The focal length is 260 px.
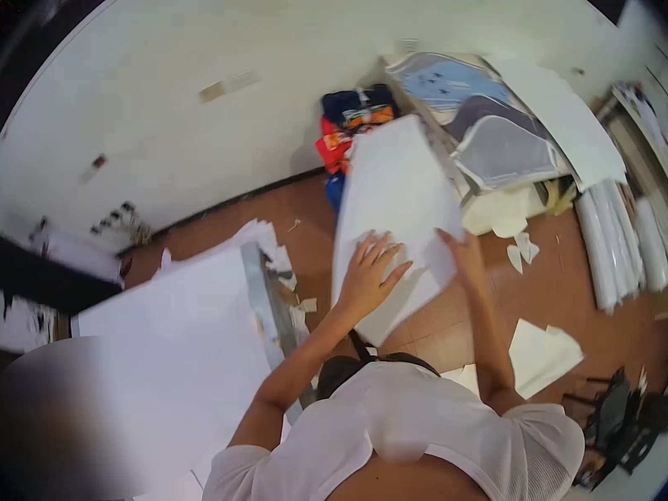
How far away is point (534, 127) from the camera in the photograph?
68.3cm

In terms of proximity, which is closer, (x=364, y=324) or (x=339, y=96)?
(x=364, y=324)

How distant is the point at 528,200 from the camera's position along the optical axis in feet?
3.520

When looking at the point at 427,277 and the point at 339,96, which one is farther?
the point at 339,96

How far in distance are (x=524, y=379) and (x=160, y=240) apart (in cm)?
275.6

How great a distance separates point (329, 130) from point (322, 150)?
103 mm

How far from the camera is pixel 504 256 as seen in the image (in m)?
1.353

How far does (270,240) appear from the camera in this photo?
1491mm

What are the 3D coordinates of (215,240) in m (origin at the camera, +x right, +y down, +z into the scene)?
(-0.850, -0.076, 1.695)

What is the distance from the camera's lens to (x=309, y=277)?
1.438 meters

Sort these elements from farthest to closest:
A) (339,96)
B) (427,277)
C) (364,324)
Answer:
(339,96) > (364,324) > (427,277)

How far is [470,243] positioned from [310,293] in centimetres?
111.9

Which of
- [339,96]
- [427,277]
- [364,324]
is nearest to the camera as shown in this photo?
[427,277]

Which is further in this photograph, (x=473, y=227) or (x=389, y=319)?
(x=473, y=227)

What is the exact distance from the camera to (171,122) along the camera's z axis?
1.071 m

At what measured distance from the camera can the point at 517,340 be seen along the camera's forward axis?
1162mm

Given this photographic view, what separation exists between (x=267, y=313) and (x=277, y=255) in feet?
2.694

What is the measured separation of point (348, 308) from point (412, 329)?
100.7 centimetres

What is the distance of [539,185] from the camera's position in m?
1.065

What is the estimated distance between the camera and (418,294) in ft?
1.406

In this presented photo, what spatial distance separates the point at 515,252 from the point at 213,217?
2100 millimetres

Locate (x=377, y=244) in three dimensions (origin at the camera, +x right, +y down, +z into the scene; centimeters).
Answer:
(7.4, -1.0, 43.1)

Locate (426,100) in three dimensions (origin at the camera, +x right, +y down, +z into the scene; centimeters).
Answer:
(32.5, -54.0, 75.9)
